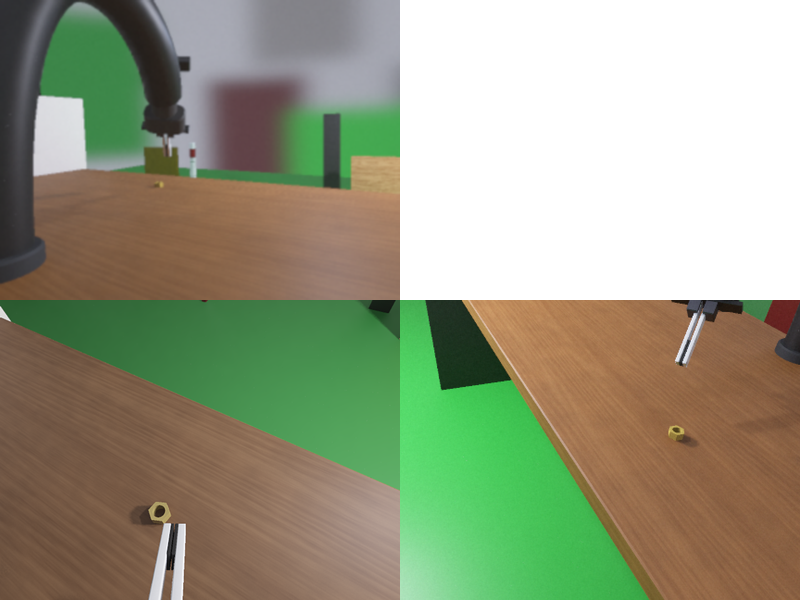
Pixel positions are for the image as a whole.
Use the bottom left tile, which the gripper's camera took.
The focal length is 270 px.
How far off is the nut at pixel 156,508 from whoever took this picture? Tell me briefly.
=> The camera is separated from the nut at pixel 156,508 by 27.6 cm.
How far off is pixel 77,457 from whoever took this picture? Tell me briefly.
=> The camera is separated from pixel 77,457 by 32.4 cm.
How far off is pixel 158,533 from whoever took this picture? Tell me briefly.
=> The camera is separated from pixel 158,533 by 26.7 cm.
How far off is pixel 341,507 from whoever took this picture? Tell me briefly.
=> The camera is separated from pixel 341,507 by 26.9 cm.
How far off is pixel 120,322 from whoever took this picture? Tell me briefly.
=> The camera is separated from pixel 120,322 by 171.7 cm.
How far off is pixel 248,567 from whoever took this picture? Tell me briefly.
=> The camera is separated from pixel 248,567 by 24.5 cm.
